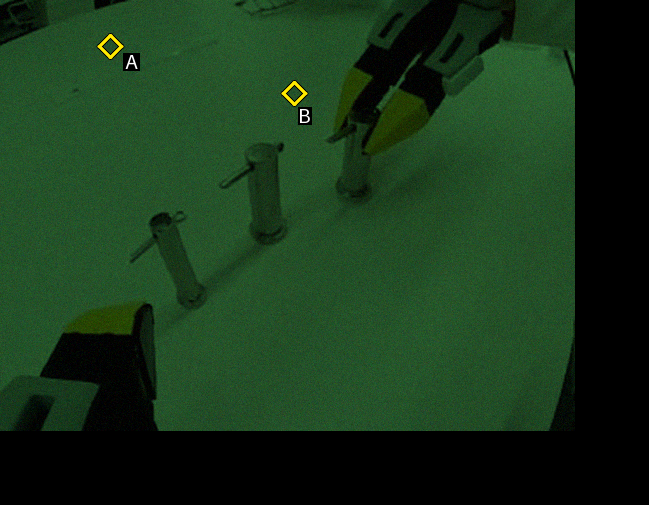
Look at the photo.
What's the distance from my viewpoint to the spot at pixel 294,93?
41.4 cm.

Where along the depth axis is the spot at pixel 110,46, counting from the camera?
57.5 cm.

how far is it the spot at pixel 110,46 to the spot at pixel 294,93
40.6 cm.

